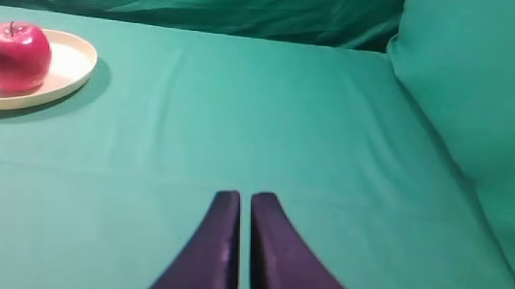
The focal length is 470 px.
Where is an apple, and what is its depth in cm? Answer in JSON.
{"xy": [14, 52], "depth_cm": 52.0}
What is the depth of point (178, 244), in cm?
38.9
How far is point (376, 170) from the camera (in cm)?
49.1
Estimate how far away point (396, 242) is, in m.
0.410
